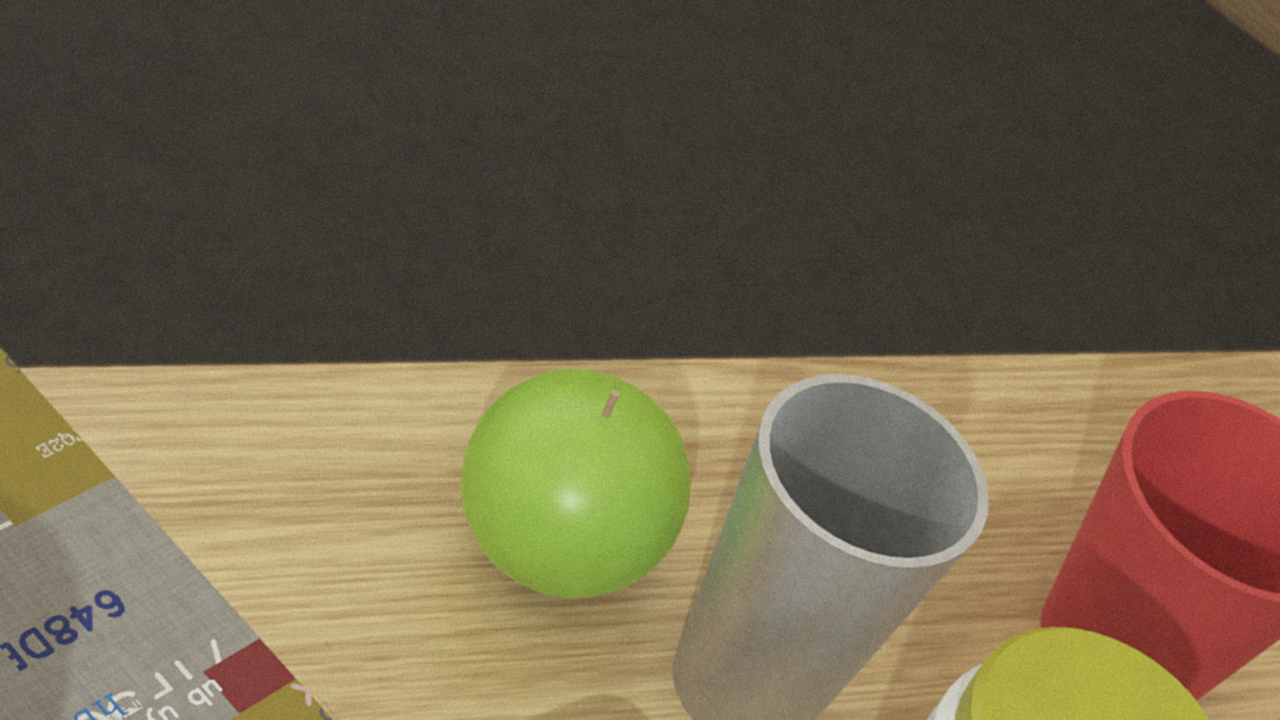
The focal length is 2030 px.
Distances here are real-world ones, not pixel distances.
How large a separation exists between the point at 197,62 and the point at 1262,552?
1689mm

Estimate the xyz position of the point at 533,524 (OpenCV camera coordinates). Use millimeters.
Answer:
(-31, 48, 592)

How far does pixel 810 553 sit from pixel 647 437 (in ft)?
0.268

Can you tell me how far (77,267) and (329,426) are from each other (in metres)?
1.351

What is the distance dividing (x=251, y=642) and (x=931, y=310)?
172.8 centimetres

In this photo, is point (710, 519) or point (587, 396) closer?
point (587, 396)

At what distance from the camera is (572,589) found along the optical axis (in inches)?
23.88

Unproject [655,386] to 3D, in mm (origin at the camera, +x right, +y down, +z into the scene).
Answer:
(5, 9, 708)

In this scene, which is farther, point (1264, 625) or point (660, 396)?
point (660, 396)

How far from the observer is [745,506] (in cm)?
55.8

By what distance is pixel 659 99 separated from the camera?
2.364 metres

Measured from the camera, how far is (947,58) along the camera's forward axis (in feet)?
8.521

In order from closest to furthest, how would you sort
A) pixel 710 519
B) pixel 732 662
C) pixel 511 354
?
pixel 732 662 → pixel 710 519 → pixel 511 354

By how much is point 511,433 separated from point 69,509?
133 mm

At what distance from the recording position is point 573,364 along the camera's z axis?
0.703 meters

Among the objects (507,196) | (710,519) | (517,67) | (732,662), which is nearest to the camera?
(732,662)

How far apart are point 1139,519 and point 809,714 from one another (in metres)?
0.116

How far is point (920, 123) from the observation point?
2.485 m

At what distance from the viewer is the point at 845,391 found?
57.8cm

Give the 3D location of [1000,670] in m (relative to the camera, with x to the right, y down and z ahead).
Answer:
(0.091, 0.078, 0.512)

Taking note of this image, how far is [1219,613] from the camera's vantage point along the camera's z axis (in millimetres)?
612

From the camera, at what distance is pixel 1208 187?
8.454 ft

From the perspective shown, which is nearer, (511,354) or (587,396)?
(587,396)
